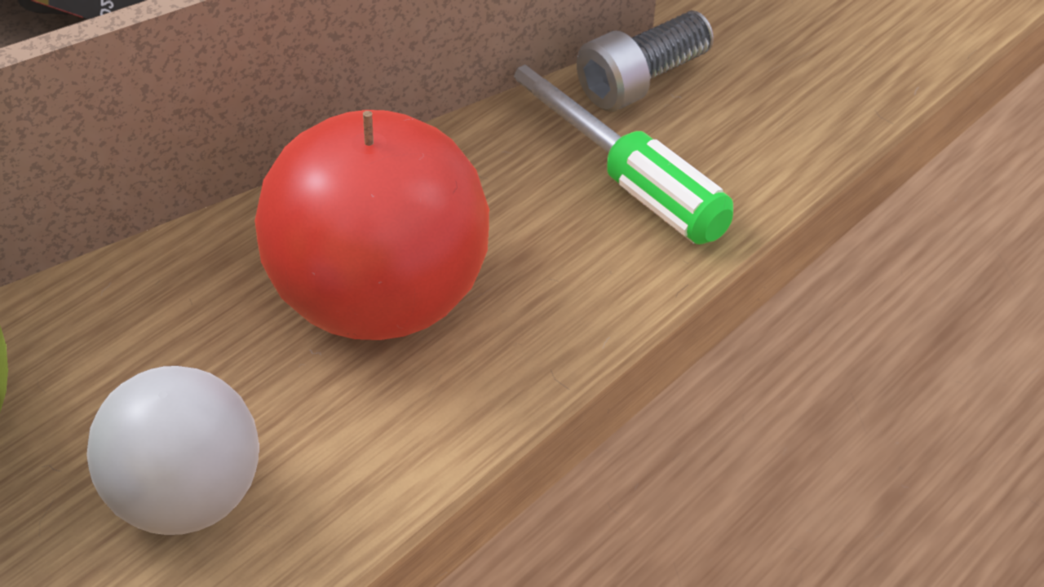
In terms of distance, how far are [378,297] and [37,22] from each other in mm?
212

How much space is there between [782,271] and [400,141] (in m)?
0.147

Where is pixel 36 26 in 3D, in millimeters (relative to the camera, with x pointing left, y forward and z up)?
(171, 563, 94)

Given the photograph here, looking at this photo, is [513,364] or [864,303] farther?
[864,303]

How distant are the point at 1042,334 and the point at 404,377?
100.8cm

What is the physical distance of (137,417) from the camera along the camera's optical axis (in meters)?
0.390

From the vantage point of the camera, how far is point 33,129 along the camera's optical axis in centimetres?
44.8

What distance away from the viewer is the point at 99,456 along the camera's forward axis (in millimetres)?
393

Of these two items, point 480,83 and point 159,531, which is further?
point 480,83

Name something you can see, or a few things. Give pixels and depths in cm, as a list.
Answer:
- screwdriver (646, 169): 49.7 cm

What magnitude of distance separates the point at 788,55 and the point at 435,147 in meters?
0.180

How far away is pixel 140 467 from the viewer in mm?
387

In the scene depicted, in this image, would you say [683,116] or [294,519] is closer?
[294,519]

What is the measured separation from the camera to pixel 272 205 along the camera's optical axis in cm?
43.6

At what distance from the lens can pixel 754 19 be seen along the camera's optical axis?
22.94 inches

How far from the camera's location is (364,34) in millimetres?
497

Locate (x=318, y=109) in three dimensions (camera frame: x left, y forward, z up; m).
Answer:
(0.064, 0.505, 0.058)

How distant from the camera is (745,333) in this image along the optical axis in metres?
1.338
